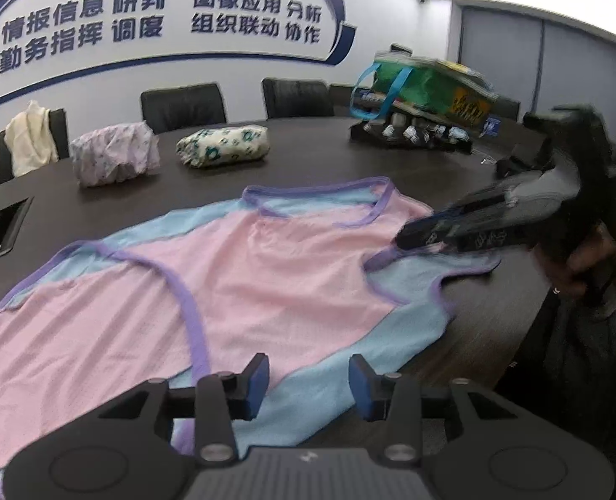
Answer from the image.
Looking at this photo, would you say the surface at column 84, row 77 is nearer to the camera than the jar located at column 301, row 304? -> I can't spot any jar.
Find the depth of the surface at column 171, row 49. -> roughly 2.075 metres
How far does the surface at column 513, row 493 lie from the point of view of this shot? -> roughly 0.035 metres
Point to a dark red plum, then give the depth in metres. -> There isn't a dark red plum in this view.
